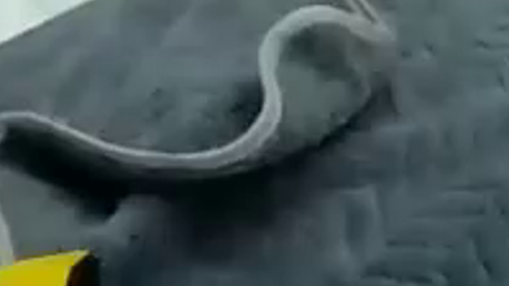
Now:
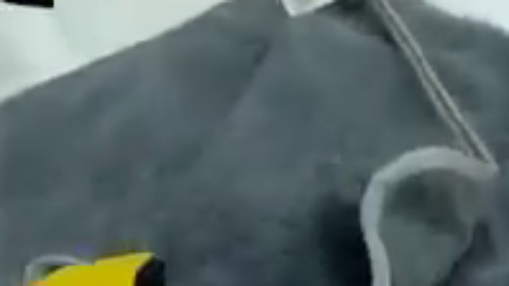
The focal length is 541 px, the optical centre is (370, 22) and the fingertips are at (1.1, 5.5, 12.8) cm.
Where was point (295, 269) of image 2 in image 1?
[210, 127]
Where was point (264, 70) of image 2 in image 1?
out of view
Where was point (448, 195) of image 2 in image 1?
[338, 46]
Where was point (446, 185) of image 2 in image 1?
[336, 38]
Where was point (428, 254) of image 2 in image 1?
[322, 96]
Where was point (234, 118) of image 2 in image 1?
[171, 31]
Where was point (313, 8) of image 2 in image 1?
out of view
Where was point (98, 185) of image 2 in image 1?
[59, 101]
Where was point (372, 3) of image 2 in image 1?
out of view
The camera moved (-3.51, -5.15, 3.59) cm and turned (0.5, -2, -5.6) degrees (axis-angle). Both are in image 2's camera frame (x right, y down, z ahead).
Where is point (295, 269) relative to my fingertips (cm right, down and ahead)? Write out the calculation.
Same point in image 1: (210, 127)
Lens distortion: too large to triangulate
Estimated depth ≈ 19.4 cm
Right of the camera ≈ -2.9 cm
Down from the camera ≈ 9.7 cm
Offset = (right, down, depth) - fingertips = (-2.9, 9.7, 19.4) - (1.1, 5.5, 12.8) = (-4.0, 4.2, 6.6) cm
Is that point where the fingertips would close? no
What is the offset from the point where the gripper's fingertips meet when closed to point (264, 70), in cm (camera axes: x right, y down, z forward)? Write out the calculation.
Same point in image 1: out of view, so can't triangulate
Estimated depth ≈ 30.6 cm
Right of the camera = (x - centre x) × depth / focal length = (264 - 370) × 30.6 / 541 = -6.0 cm
Down from the camera = (y - centre y) × depth / focal length = (70 - 22) × 30.6 / 541 = 2.7 cm
Offset = (right, down, depth) - fingertips = (-6.0, 2.7, 30.6) - (1.1, 5.5, 12.8) = (-7.1, -2.8, 17.8) cm
Is that point where the fingertips would close? no
